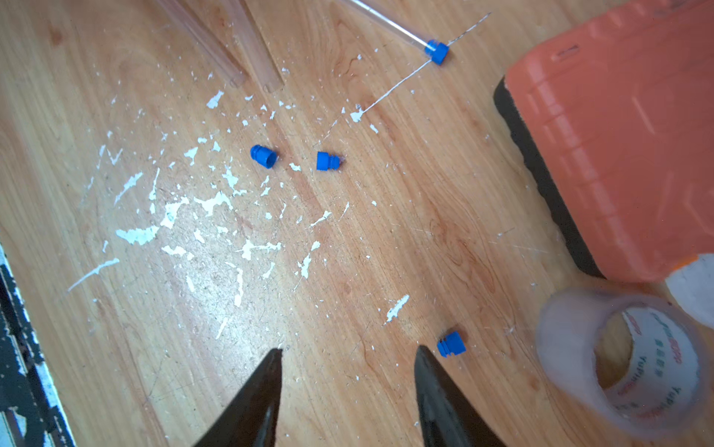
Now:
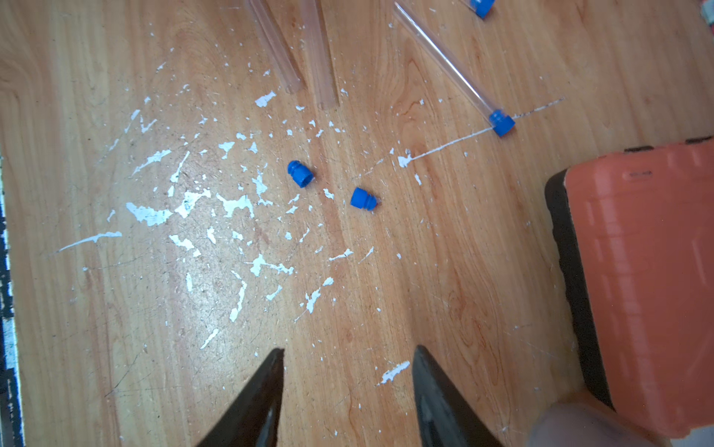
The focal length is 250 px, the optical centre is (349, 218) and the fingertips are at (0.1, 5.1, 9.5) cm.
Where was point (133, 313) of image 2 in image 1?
[147, 326]
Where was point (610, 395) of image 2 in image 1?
[597, 265]
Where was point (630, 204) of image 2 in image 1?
[565, 81]
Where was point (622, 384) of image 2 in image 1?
[602, 249]
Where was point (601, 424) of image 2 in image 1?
[597, 295]
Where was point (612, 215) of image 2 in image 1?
[551, 97]
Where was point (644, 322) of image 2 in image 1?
[604, 183]
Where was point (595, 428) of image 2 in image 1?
[591, 299]
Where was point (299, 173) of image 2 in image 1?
[261, 155]
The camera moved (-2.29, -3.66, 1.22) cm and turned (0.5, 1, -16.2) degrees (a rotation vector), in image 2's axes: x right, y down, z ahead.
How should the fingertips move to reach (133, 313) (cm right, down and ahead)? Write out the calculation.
In image 1: (147, 326)
Lens distortion: small
Without the rotation = (147, 326) rotated by (-0.5, -1, 16.2) degrees = (116, 268)
Parallax in y = 268 - 313 = -45 px
Pixels from centre = 268 - 218 = 50 px
Depth = (focal length * move down - pixels from centre * move ahead) / parallax = (250 * (-3.66) - 50 * 1.22) / (-45) = (-915 - 61) / (-45) = -976 / (-45) = 21.7 cm
Right of the camera ≈ -18.8 cm
Down from the camera ≈ 7.7 cm
From the fingertips = (right, down, depth) - fingertips = (-18.8, 7.7, 21.7) - (0.1, 5.1, 9.5) = (-18.9, 2.6, 12.2) cm
Between the fingers? no
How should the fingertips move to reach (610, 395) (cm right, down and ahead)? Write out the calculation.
In image 1: (597, 265)
Lens distortion: small, but non-square pixels can throw off triangulation
Depth ≈ 19.0 cm
Right of the camera ≈ 19.9 cm
Down from the camera ≈ 12.6 cm
From the fingertips = (right, down, depth) - fingertips = (19.9, 12.6, 19.0) - (0.1, 5.1, 9.5) = (19.8, 7.5, 9.5) cm
Between the fingers? no
